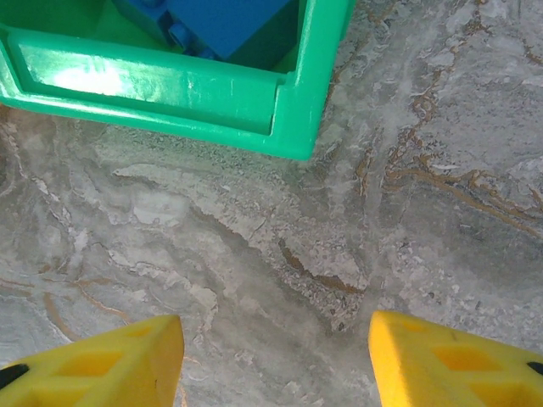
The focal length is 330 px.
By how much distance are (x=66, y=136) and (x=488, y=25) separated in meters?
0.200

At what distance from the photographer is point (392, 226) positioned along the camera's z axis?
0.139m

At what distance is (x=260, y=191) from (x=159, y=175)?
4.6cm

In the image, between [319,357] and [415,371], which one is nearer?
[415,371]

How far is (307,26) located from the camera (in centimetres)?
8.7

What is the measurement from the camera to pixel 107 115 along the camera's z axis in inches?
4.63

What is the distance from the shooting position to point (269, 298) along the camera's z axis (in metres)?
0.137

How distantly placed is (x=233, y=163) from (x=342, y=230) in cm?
5.5

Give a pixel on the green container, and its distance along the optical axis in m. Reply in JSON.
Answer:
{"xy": [170, 89], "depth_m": 0.110}

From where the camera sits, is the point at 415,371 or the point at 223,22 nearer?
the point at 415,371

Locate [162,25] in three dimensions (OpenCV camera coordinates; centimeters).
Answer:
(-4.6, -7.4, 13.6)

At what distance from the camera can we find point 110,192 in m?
0.147

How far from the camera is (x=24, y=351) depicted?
0.457 ft

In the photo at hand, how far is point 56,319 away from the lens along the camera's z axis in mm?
140

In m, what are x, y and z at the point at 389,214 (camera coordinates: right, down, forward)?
(0.049, 0.004, 0.139)

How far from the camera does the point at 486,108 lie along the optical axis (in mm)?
144

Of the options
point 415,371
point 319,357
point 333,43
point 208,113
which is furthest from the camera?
point 319,357

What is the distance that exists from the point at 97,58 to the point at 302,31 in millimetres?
67
